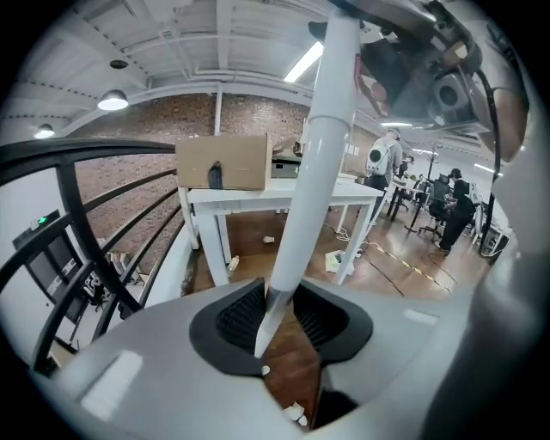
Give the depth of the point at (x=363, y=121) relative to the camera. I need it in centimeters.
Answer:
About 337.6 cm from the camera.
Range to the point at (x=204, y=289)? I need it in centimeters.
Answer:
Close to 80.6 cm.
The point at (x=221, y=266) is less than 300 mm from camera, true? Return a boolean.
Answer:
false
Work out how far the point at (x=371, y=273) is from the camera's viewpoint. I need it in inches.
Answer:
That's 39.1 in.
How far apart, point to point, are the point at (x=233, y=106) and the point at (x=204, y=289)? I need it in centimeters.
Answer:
My estimate is 341.4 cm.
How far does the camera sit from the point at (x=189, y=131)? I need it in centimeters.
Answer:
I'd estimate 227.2 cm.
